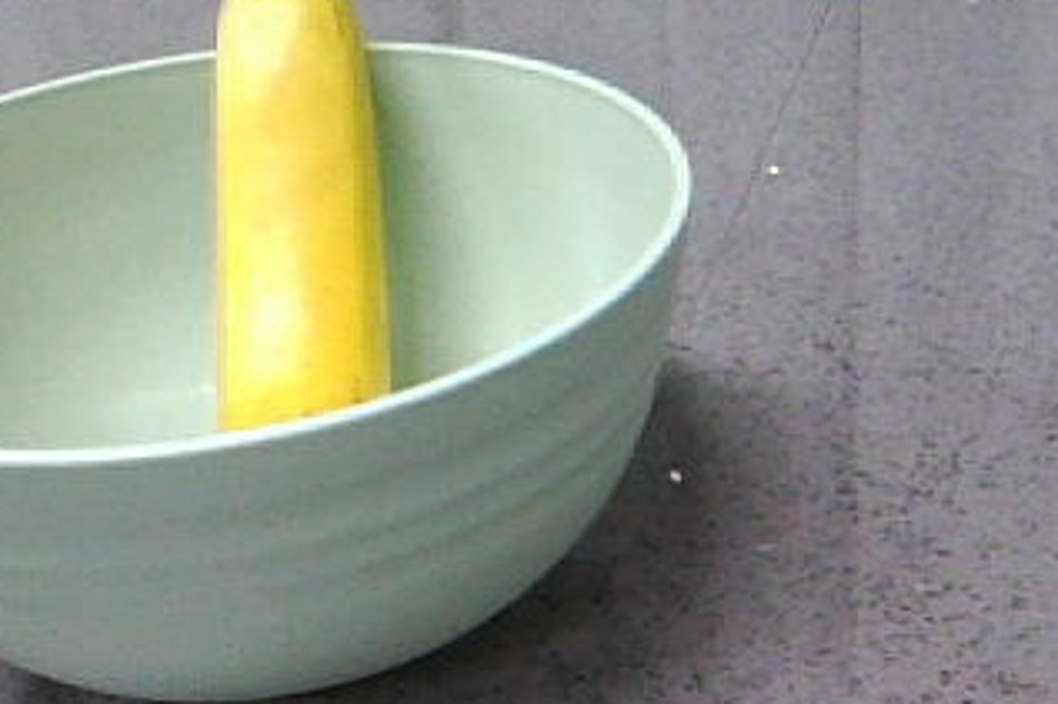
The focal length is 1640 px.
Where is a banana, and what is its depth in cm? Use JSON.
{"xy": [298, 238], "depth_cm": 38.1}
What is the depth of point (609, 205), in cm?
38.7
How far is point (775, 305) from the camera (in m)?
0.498
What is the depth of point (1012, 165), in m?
0.574
